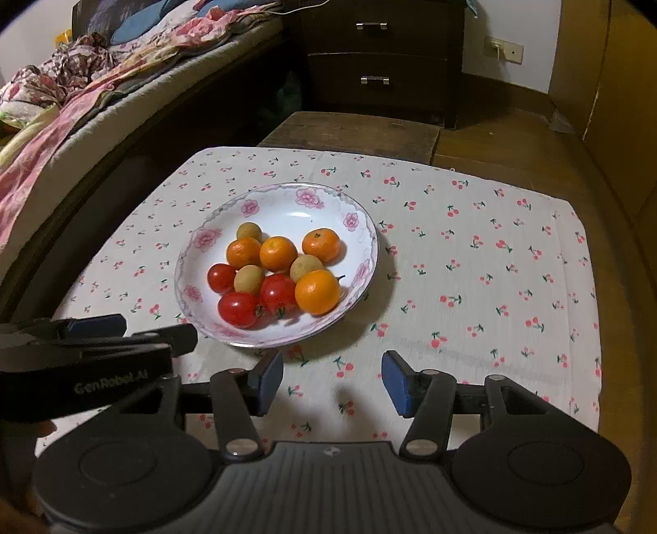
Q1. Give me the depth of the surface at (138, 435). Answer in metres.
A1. 0.052

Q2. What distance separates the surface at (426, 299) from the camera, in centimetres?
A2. 25.2

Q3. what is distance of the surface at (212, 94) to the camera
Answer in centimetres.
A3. 55.6

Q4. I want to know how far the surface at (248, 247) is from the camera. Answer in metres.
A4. 0.263

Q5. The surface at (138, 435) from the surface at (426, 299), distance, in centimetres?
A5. 23.6

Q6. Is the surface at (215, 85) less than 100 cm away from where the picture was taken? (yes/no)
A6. Yes.

